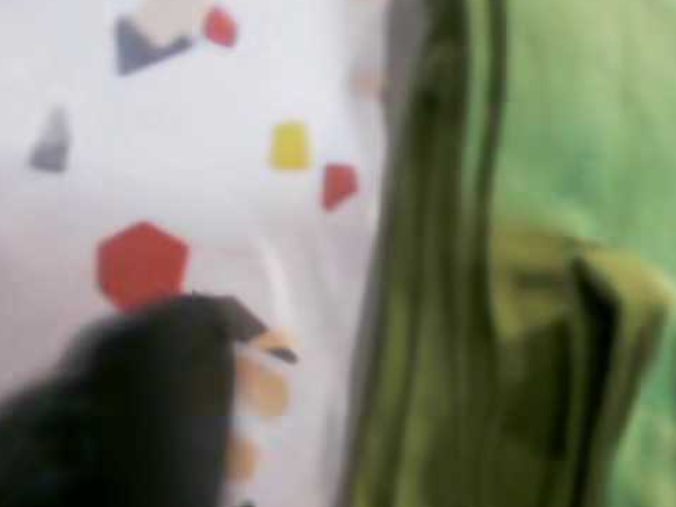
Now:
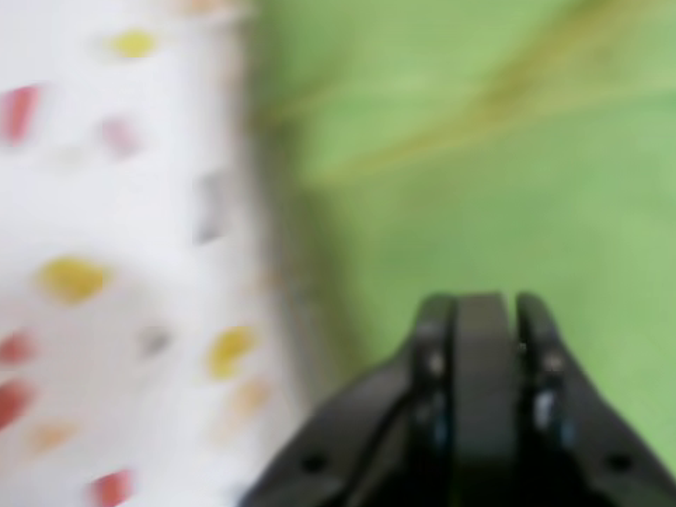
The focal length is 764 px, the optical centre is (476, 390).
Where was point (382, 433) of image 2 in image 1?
on the gripper
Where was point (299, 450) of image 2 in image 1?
on the gripper
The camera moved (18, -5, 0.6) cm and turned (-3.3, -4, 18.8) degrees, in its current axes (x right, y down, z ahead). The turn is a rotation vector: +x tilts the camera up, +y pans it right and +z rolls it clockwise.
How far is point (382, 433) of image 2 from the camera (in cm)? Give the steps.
In image 1: it moves with the camera, so can't triangulate
Depth by eye: about 9.4 cm
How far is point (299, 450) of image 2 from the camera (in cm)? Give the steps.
In image 1: it moves with the camera, so can't triangulate
Depth by eye: about 9.0 cm
